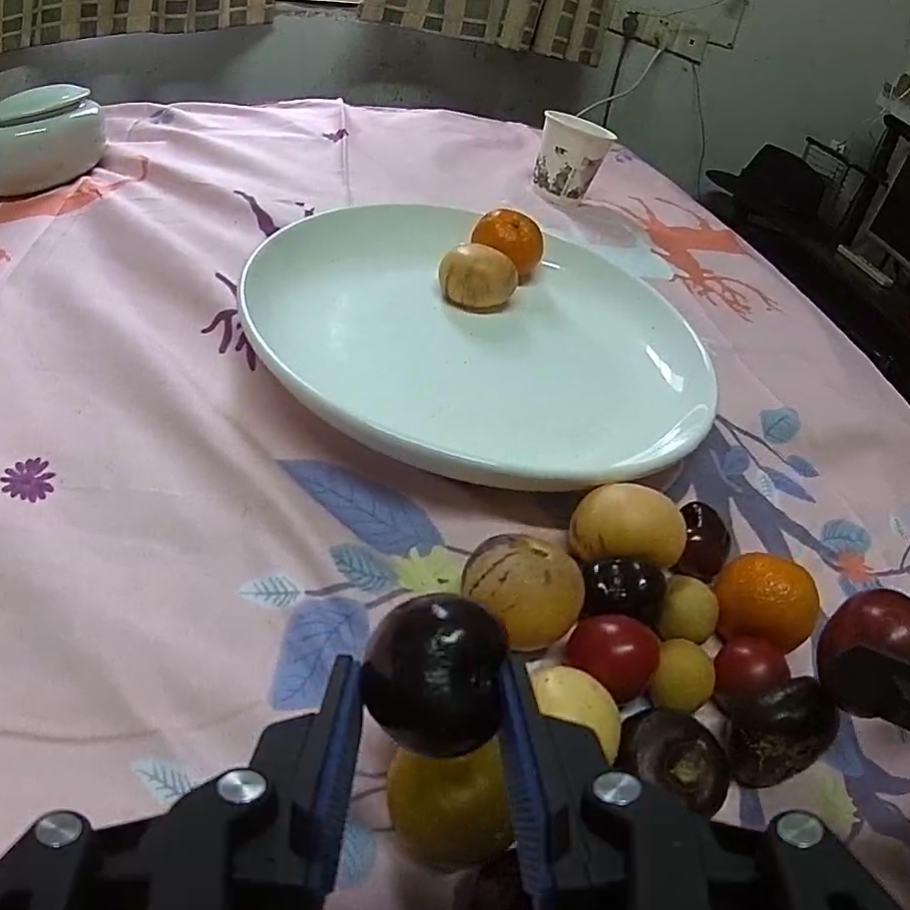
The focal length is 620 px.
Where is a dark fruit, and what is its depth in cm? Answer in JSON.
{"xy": [428, 677], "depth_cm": 12.1}
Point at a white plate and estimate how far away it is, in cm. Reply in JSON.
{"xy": [589, 379], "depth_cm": 32.4}
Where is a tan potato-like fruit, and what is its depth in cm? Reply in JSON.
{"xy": [623, 519], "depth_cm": 21.9}
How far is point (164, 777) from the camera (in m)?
0.159
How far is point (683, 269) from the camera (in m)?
0.460
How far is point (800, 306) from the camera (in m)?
0.462
